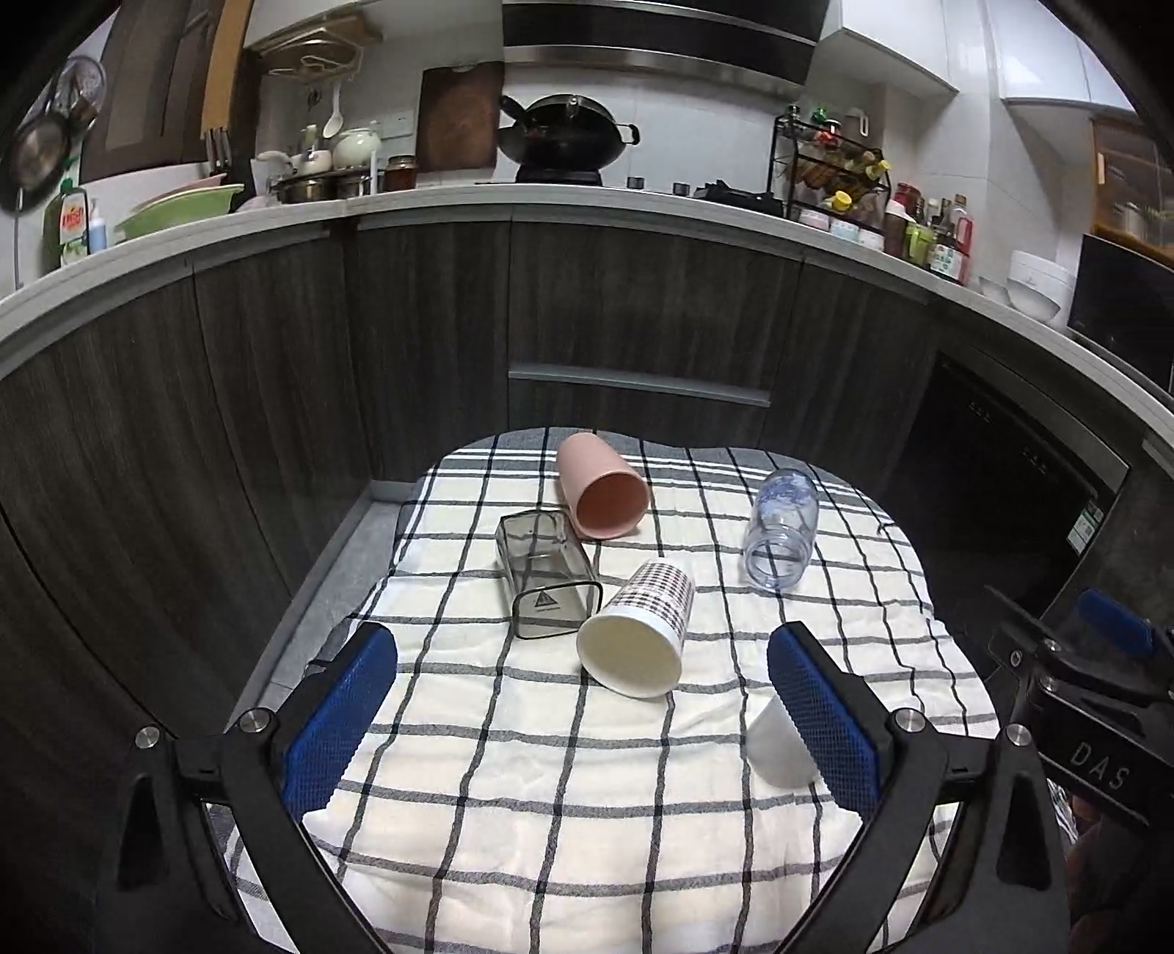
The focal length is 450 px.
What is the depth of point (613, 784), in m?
0.24
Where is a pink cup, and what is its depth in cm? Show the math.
Pixel: (605, 494)
Endpoints: (564, 495), (636, 473)
Span in pixels = √((636 − 564)² + (495 − 473)²) = 75 px
True span ≈ 7.0 cm
Depth = focal length × true span / span in pixels = 450 × 7.0 / 75 = 42.0 cm
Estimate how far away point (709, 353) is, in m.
0.91
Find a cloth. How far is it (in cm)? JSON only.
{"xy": [511, 803], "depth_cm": 22.5}
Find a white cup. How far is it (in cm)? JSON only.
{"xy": [633, 641], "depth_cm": 27.9}
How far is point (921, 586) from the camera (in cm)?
39.8
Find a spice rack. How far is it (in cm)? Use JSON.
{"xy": [813, 160], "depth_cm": 88.3}
